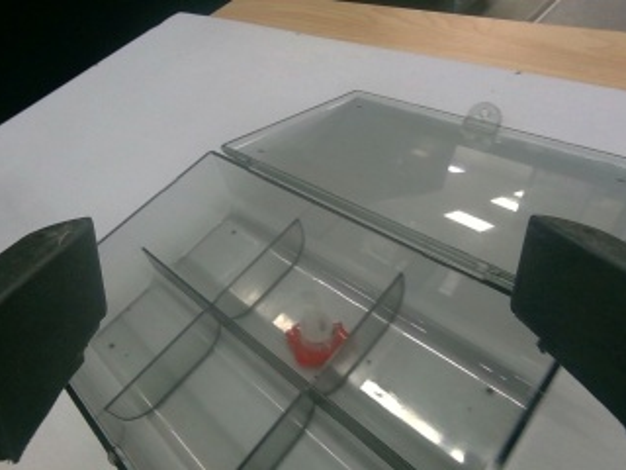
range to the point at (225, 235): 24.5 centimetres.
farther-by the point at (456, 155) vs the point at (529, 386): 8.8 centimetres.
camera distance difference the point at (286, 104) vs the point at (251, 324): 11.8 centimetres.
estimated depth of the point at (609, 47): 32.3 centimetres.
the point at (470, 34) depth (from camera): 37.4 centimetres.
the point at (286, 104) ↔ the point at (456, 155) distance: 13.6 centimetres.
